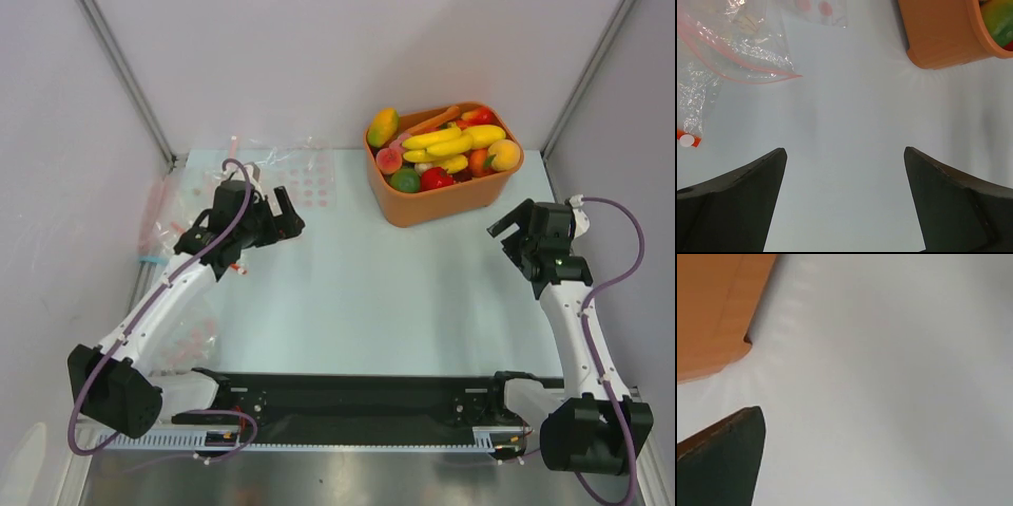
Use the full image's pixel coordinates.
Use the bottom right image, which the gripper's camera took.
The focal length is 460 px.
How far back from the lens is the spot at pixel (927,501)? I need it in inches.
In this image, the depth of the spot at pixel (927,501) is roughly 10.2 in.
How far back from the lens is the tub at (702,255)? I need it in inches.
In this image, the depth of the tub at (702,255) is roughly 9.6 in.
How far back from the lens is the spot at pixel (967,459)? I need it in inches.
In this image, the depth of the spot at pixel (967,459) is roughly 9.6 in.
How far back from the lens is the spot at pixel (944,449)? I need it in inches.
In this image, the depth of the spot at pixel (944,449) is roughly 9.9 in.
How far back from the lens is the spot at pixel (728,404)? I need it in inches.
In this image, the depth of the spot at pixel (728,404) is roughly 13.4 in.
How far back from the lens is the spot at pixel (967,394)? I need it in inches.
In this image, the depth of the spot at pixel (967,394) is roughly 9.5 in.
